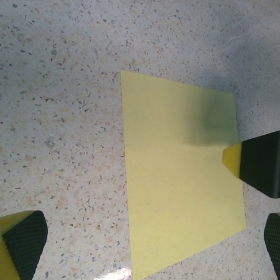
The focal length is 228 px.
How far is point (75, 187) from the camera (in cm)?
17.9
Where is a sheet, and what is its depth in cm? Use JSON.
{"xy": [180, 175], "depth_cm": 25.2}
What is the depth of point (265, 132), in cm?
39.2
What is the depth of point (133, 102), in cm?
22.2
